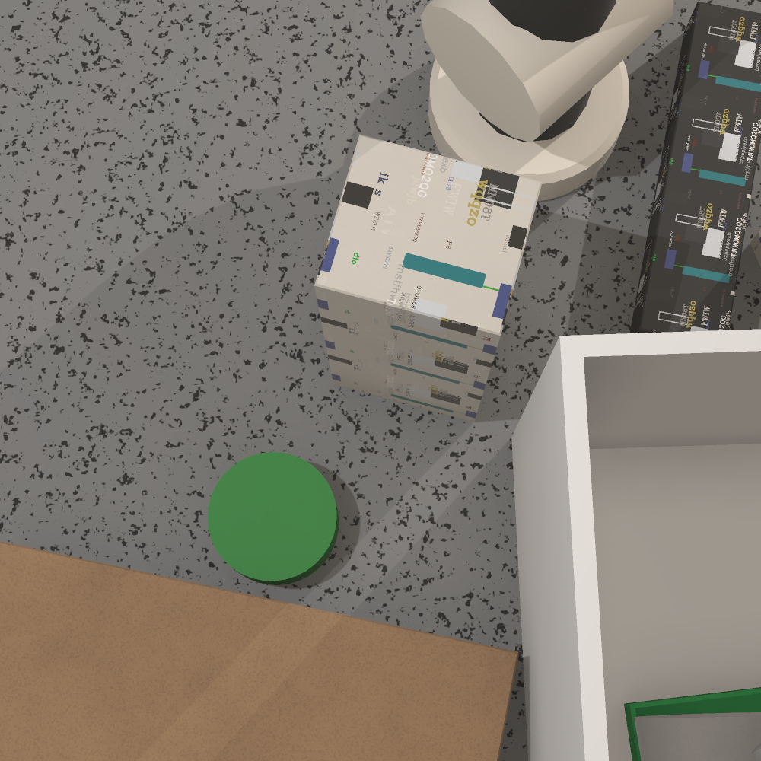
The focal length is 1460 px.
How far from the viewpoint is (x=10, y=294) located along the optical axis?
76.6 centimetres

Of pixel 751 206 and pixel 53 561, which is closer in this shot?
pixel 53 561

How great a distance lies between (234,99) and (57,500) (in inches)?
9.19

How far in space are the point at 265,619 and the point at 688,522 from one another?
219 mm

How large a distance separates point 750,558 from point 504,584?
0.12 m

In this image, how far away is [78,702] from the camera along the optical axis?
2.217ft

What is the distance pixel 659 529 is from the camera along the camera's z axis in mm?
735

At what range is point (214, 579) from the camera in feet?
2.41

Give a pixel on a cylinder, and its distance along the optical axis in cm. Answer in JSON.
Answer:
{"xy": [273, 518], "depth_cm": 71.2}

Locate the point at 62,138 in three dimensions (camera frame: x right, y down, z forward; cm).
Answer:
(-17.1, -13.0, 78.4)

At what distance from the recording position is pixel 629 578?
73.0 centimetres

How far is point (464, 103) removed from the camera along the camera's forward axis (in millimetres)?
749

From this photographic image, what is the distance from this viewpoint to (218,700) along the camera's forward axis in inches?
26.59

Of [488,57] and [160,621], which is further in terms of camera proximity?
[160,621]

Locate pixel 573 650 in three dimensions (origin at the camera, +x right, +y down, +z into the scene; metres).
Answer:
(0.069, 0.097, 0.524)

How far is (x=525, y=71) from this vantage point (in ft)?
2.07

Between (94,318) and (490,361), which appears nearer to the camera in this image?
(490,361)

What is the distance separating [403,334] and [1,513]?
0.26 meters
